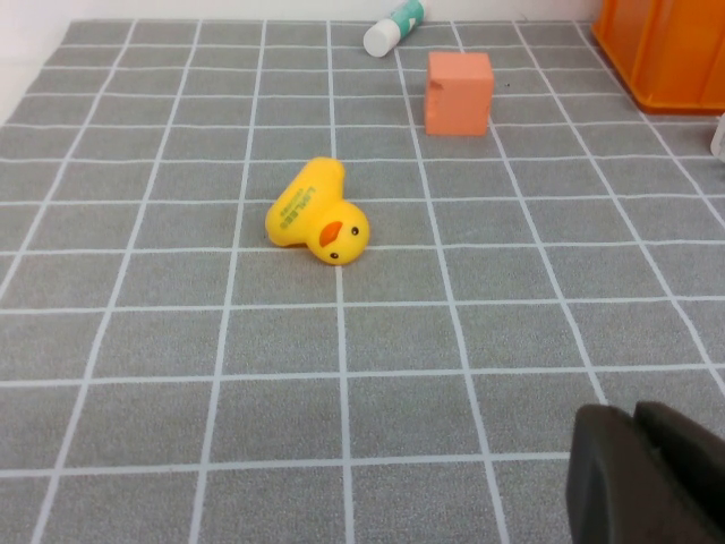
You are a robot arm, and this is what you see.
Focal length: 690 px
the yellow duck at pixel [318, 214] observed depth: 31 centimetres
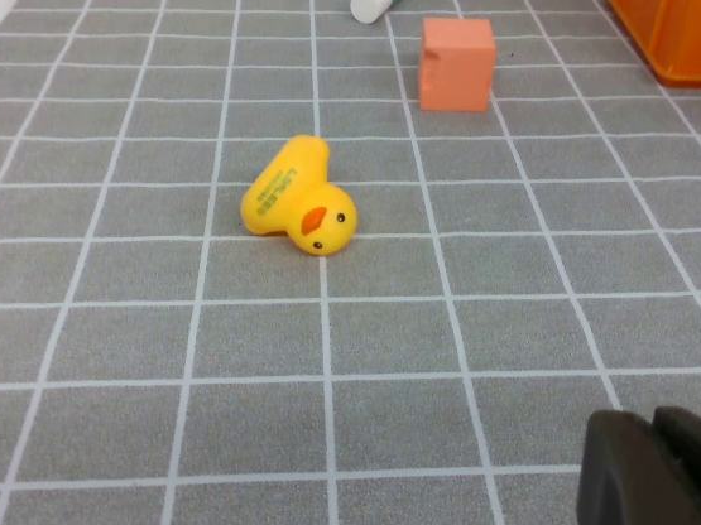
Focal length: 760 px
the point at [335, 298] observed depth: 30 centimetres
